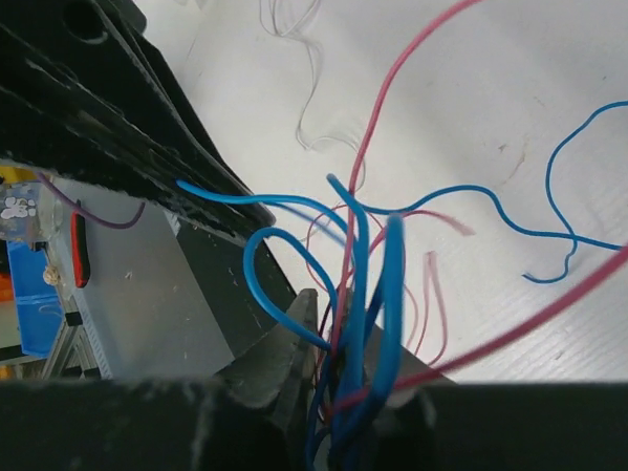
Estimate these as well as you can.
From the look of it, the spot at 93,214 is 32 inches from the camera.
Seen from the camera, of the spot at 518,355 and the spot at 43,348 the further one is the spot at 43,348.
In the comparison between the spot at 154,257 and the spot at 538,167, the closer to the camera is the spot at 538,167.
From the lens, the spot at 589,29 is about 11 inches away.
In camera coordinates, the spot at 321,192 has a depth of 17 inches.
The Euclidean distance from the spot at 538,167 to the spot at 93,214 measures 29 inches.
